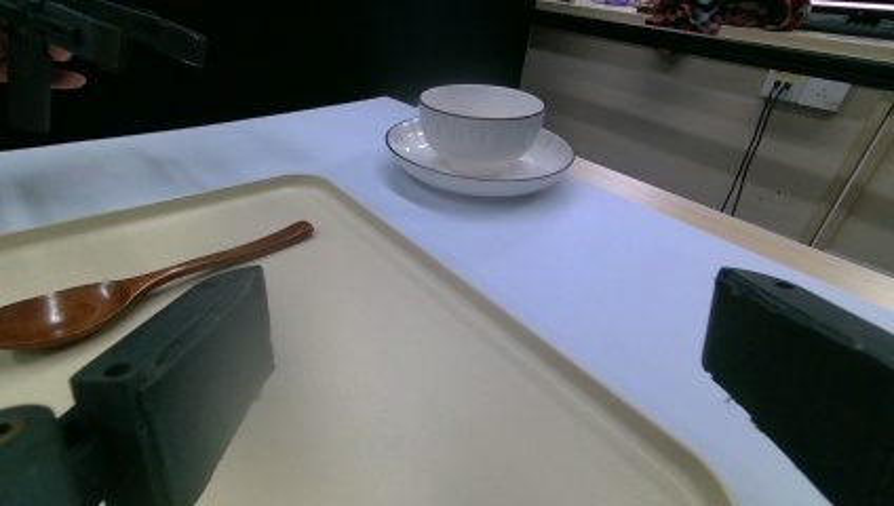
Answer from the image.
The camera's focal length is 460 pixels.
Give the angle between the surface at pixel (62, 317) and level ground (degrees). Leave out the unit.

12

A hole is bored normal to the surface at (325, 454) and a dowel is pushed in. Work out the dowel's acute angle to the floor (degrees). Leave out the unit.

87

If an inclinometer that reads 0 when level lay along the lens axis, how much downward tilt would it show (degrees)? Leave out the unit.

32

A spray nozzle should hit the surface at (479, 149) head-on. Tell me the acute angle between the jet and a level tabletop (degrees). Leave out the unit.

22

